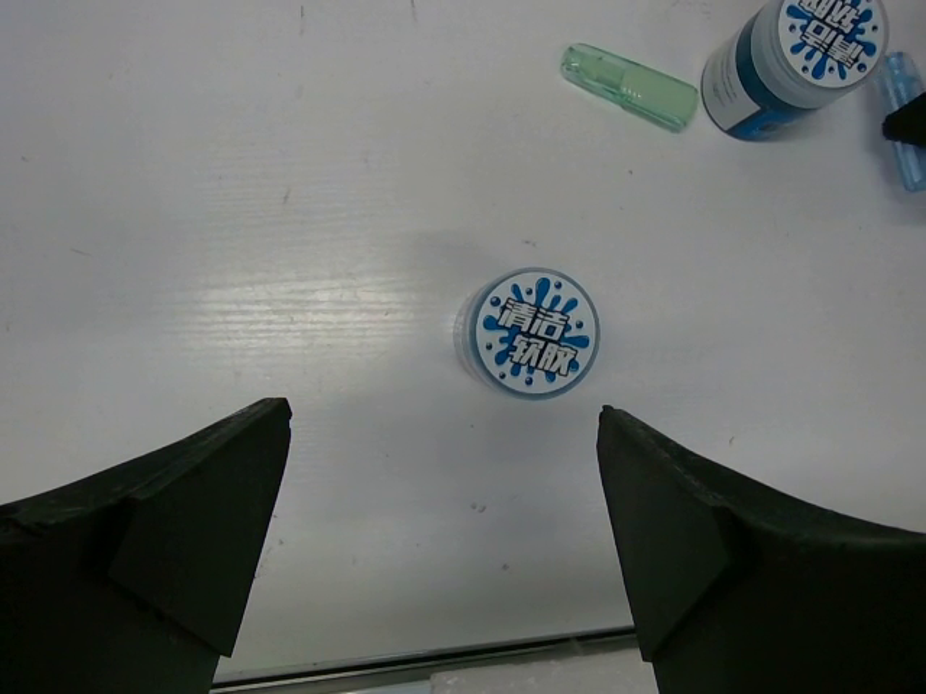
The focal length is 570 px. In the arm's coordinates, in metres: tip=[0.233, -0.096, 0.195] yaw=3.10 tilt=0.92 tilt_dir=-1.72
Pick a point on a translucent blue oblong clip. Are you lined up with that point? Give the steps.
Translucent blue oblong clip: at (899, 80)
Spot straight below the gripper: (410, 389)
Offset right in the picture: about 0.296 m
Offset up in the picture: about 0.191 m
Picture right, in the arm's axes = (cos(yaw), sin(yaw)) = (cos(3.10), sin(3.10)) = (-0.999, 0.042)
Picture up, in the arm's axes = (-sin(yaw), cos(yaw)) = (-0.042, -0.999)
Move = offset right * picture right + offset up * picture up = 0.296 * (-0.999, 0.042) + 0.191 * (-0.042, -0.999) = (-0.304, -0.178) m
Goal = tip + move = (0.233, -0.096) + (-0.304, -0.178) = (-0.071, -0.274) m
Length of the move = sqrt((-0.304)^2 + (-0.178)^2) = 0.352 m
Lined up (within 0.02 m)? 0.352 >= 0.02, so no
